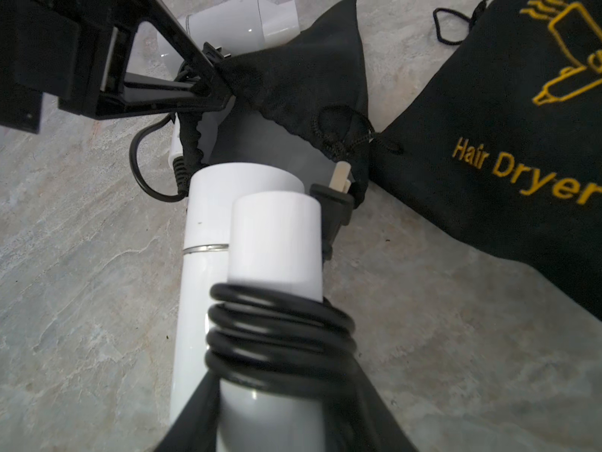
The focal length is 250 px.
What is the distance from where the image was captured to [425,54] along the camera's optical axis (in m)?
0.288

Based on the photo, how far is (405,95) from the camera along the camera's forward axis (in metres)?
0.274

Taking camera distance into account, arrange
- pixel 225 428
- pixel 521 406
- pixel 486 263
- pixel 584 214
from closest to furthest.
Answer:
1. pixel 225 428
2. pixel 584 214
3. pixel 521 406
4. pixel 486 263

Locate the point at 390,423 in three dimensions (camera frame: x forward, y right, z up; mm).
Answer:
(64, 22, -46)

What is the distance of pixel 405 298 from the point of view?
8.21 inches

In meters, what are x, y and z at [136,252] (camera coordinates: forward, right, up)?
(0.276, -0.186, -0.028)

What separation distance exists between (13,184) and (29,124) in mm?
416

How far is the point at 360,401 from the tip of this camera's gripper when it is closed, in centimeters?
3.2

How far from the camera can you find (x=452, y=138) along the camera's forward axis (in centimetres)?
20.5

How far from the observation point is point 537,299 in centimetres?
19.2

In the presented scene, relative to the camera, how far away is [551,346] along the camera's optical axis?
18.2 centimetres

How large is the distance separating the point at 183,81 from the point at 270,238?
0.486 feet

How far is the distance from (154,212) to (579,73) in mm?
369

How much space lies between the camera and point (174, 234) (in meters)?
0.274

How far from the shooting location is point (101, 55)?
4.67 inches

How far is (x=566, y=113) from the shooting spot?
15.8 centimetres

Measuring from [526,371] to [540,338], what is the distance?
2.4cm

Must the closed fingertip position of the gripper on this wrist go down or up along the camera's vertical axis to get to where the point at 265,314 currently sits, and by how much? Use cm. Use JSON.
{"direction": "up", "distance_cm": 2.7}

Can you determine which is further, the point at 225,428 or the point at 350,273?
the point at 350,273

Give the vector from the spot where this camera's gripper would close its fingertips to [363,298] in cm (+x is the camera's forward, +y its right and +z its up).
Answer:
(11.9, 5.5, -0.5)

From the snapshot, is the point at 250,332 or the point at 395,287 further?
the point at 395,287

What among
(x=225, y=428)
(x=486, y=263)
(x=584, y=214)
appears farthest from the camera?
(x=486, y=263)

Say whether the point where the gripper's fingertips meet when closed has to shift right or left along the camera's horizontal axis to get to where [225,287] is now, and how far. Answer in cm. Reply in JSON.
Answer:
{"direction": "left", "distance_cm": 1.8}

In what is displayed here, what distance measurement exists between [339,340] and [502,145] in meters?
0.175

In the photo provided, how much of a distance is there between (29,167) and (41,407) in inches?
13.08

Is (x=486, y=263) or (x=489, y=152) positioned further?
(x=486, y=263)

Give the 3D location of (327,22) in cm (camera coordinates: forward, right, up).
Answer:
(29.3, 2.9, 21.8)
